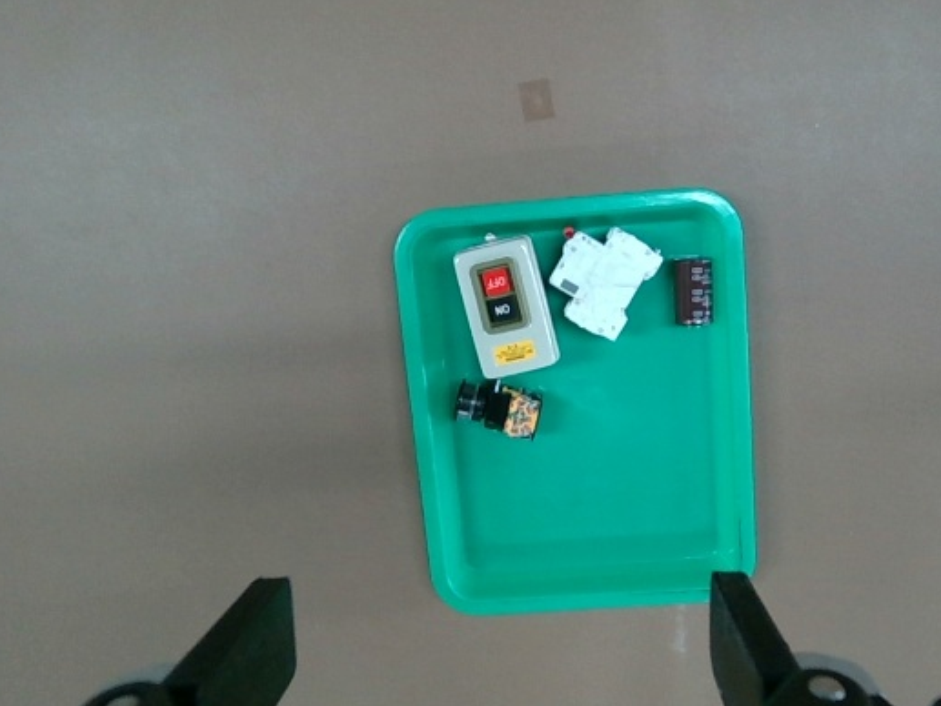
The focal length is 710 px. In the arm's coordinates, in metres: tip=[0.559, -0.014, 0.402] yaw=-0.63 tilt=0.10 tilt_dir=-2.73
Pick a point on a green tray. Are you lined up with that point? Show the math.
Green tray: pixel (619, 508)
Where the gripper would land: (561, 311)
Error right in the image: about 0.045 m
Error up in the image: about -0.167 m
Image right, in the arm's axes = (cos(yaw), sin(yaw)) = (cos(-0.63), sin(-0.63)) = (0.808, -0.589)
Image up, in the arm's axes = (-sin(yaw), cos(yaw)) = (0.589, 0.808)
Move = error right * image right + error up * image up = 0.045 * (0.808, -0.589) + (-0.167) * (0.589, 0.808) = (-0.062, -0.161) m
Target = tip + move = (0.559, -0.014) + (-0.062, -0.161) = (0.497, -0.175) m
Distance to move = sqrt((-0.062)^2 + (-0.161)^2) = 0.173 m
Lined up (within 0.02 m)? 0.173 >= 0.02, so no
